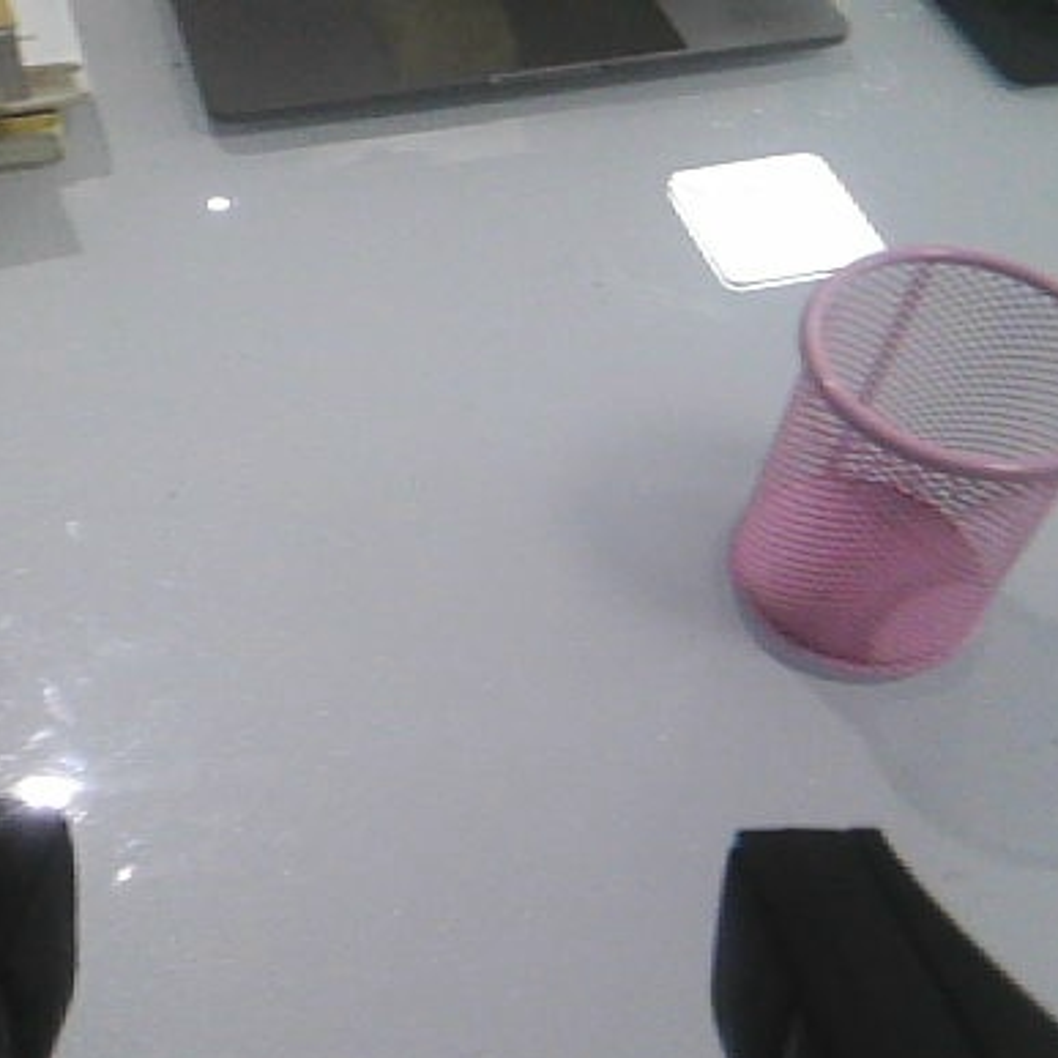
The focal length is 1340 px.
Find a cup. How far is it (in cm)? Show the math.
Pixel: (958, 384)
Opposite edges: (770, 627), (1037, 273)
Apparent span = √((1037 - 770)² + (627 - 273)²) = 443 px
True span ≈ 12.4 cm
Depth = focal length × true span / apparent span = 1340 × 12.4 / 443 = 37.5 cm
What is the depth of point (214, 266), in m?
0.519
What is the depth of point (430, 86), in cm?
58.5
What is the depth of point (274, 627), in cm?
41.4
